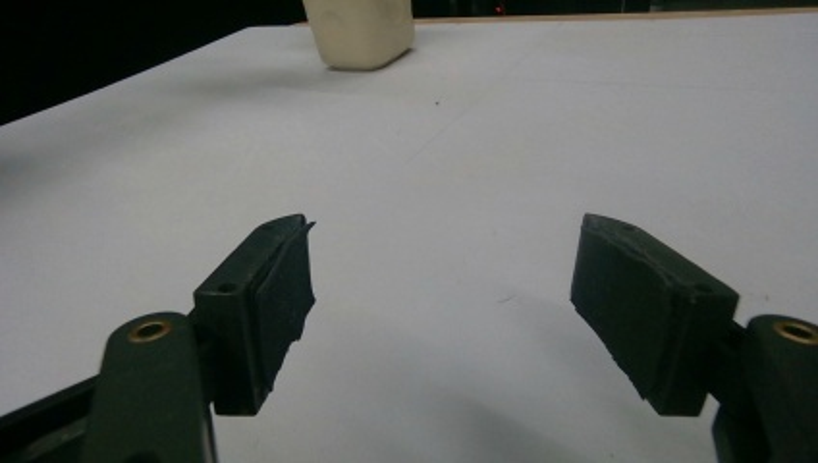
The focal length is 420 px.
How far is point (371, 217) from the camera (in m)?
0.21
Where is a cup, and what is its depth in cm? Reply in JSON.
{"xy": [357, 31], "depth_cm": 37.0}
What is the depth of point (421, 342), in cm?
15.1
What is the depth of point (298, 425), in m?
0.14
